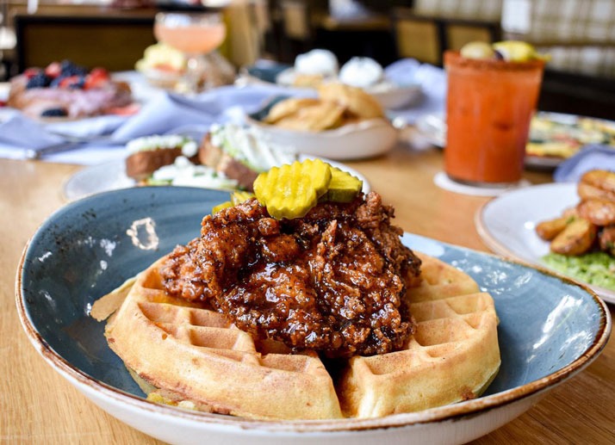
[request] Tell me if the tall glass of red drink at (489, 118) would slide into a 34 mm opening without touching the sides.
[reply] no
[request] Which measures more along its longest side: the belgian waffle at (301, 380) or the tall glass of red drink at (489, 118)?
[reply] belgian waffle
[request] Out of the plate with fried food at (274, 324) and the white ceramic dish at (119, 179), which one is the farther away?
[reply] white ceramic dish
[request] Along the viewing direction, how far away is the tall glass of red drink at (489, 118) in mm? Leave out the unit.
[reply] 812
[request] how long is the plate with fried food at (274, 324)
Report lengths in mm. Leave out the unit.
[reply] 322
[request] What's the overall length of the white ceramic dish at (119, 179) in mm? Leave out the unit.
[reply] 248
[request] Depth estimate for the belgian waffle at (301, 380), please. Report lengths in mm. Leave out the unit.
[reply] 484
